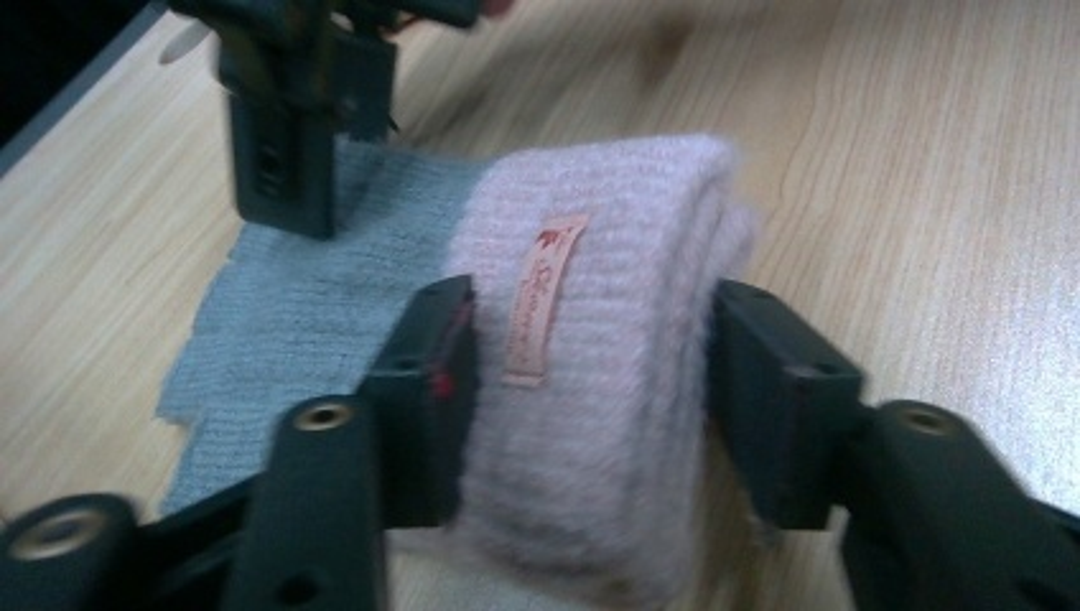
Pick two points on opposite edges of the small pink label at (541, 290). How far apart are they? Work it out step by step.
Real span ~ 3.1 cm
Endpoints: (516, 383), (562, 216)
Apparent span = sqrt((562 - 516)**2 + (383 - 216)**2) = 173 px
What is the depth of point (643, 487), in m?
0.078
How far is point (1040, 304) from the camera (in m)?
0.097
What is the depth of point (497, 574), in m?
0.086
